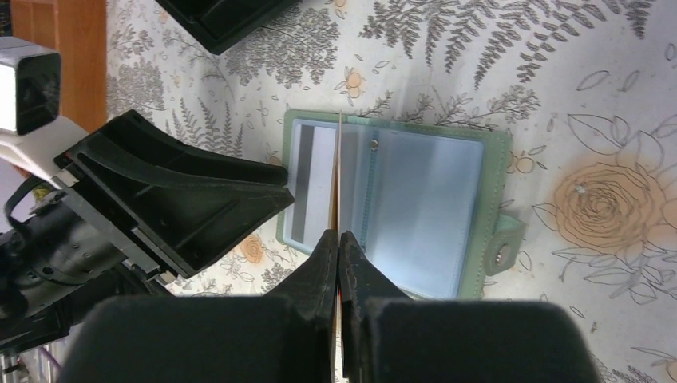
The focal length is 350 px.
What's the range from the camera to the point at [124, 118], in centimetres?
22.4 cm
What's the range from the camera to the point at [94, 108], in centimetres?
43.2 cm
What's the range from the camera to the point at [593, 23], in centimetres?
15.0 cm
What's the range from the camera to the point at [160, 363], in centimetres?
3.0 cm
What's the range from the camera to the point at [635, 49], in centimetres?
14.3 cm
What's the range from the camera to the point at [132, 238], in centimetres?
20.3 cm
